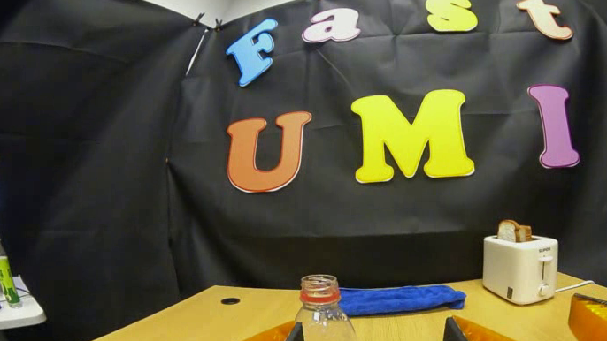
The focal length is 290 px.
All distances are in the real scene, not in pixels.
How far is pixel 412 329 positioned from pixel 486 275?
284 mm

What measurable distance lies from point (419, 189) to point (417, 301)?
33.9 centimetres

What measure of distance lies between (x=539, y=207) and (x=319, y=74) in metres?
0.83

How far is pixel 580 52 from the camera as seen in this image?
537 millimetres

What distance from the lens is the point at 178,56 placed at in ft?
3.55

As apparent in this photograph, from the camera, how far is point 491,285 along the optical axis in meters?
0.49

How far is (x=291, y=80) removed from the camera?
3.071 feet

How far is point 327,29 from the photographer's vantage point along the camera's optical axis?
94.5 centimetres

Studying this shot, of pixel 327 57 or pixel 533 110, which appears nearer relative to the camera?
pixel 533 110

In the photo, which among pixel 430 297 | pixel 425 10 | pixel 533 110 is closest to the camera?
pixel 430 297

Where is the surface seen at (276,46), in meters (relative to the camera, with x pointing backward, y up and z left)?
(-1.015, 0.551, 0.135)

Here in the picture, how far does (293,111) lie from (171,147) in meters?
0.49

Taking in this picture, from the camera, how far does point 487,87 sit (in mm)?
694

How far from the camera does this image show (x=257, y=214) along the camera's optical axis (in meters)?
0.81

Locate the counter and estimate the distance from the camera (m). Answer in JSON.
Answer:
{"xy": [167, 334], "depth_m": 0.413}

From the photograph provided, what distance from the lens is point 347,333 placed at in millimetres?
162

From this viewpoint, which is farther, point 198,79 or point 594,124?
point 198,79

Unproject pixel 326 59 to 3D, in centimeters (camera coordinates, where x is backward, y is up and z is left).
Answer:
(-90.1, 43.1, -5.4)
